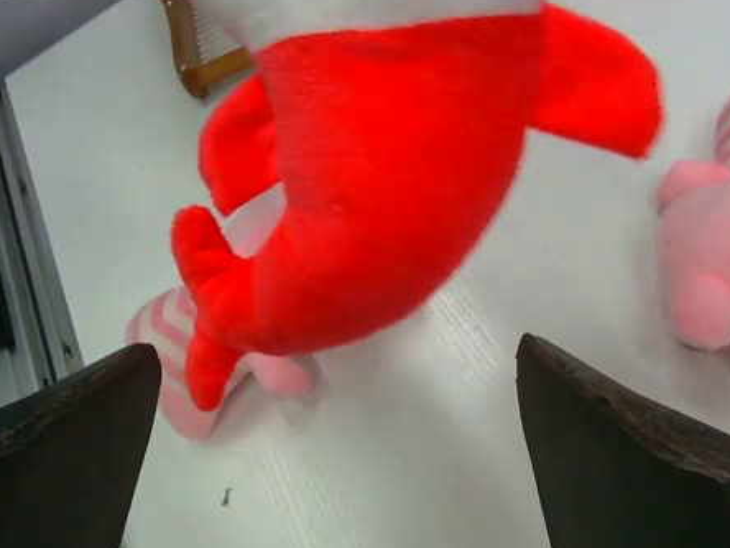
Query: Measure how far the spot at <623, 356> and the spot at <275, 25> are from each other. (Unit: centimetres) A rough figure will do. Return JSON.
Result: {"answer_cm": 31}
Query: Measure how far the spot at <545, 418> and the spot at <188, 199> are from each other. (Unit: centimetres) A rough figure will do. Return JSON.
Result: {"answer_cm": 48}
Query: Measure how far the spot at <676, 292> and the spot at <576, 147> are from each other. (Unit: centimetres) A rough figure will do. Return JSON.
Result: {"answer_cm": 17}
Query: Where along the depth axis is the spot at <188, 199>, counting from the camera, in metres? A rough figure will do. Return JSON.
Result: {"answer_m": 0.56}
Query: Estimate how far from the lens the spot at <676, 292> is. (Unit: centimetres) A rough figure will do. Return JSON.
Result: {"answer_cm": 34}
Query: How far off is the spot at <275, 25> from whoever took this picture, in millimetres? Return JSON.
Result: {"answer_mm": 165}
